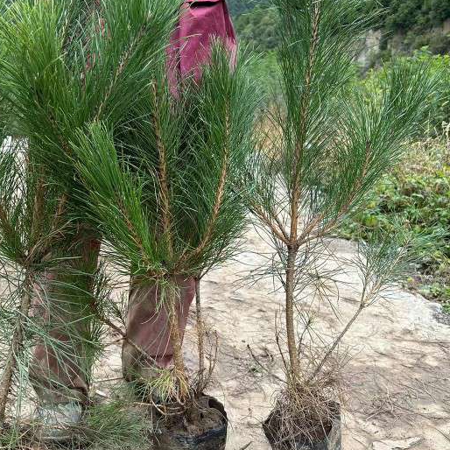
Camera distance of the soil in plastic bag at (191,449)? Give it in m. A rough figure will do. Leave out the unit.
1.5
Would you mind estimating how wide the gray sneaker at (59,420) is? Give it in m. A rough figure will do. Leave out the unit.
0.1
